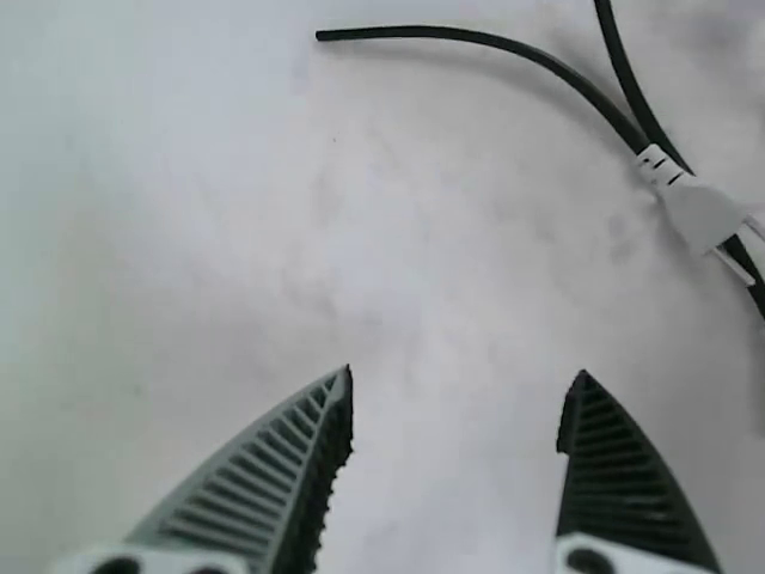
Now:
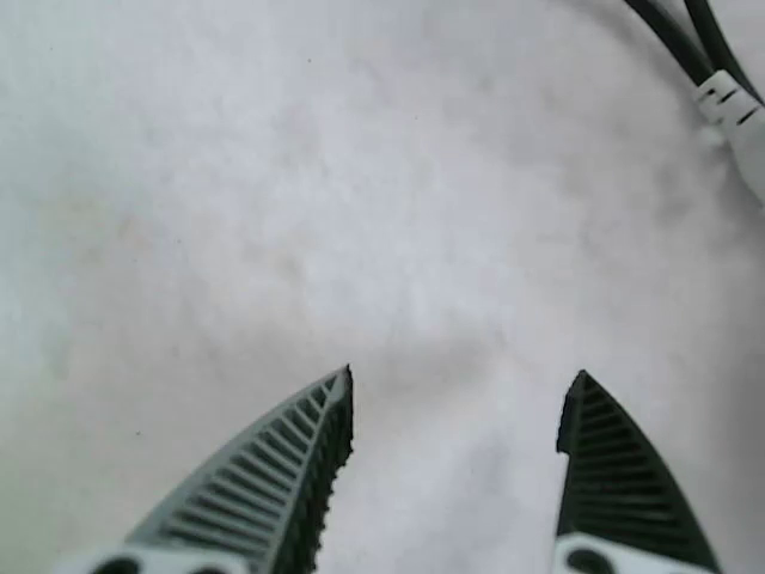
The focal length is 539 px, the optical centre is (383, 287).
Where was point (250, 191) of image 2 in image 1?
[286, 238]
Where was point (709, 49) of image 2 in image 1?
[644, 128]
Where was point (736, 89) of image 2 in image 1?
[665, 158]
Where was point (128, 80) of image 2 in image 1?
[185, 149]
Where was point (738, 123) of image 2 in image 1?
[667, 184]
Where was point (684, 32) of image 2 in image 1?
[626, 113]
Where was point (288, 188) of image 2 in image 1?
[317, 235]
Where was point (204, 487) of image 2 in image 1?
on the gripper
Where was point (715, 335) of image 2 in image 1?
[655, 348]
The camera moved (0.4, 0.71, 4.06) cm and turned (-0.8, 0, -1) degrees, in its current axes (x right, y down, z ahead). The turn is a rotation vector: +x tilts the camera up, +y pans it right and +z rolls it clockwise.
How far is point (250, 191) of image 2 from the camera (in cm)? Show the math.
Same point in image 1: (286, 238)
Lens distortion: small
Without the rotation = (286, 238) rotated by (0.8, 0, 1) degrees = (287, 229)
Disparity in y = 229 - 191 = 38 px
Pixels from centre = 229 - 287 = -58 px
Depth = (focal length * move down - pixels from centre * move ahead) / disparity = (539 * 0.71 - (-58) * 4.06) / 38 = (382.69 - (-235.48)) / 38 = 618.17 / 38 = 16.3 cm
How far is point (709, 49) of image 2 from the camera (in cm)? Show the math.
Same point in image 1: (644, 128)
Lens distortion: small
Without the rotation = (644, 128) rotated by (0.8, 0, 1) degrees = (648, 124)
Disparity in y = 124 - 49 = 75 px
Pixels from centre = 124 - 287 = -163 px
Depth = (focal length * move down - pixels from centre * move ahead) / disparity = (539 * 0.71 - (-163) * 4.06) / 75 = (382.69 - (-661.78)) / 75 = 1044.47 / 75 = 13.9 cm
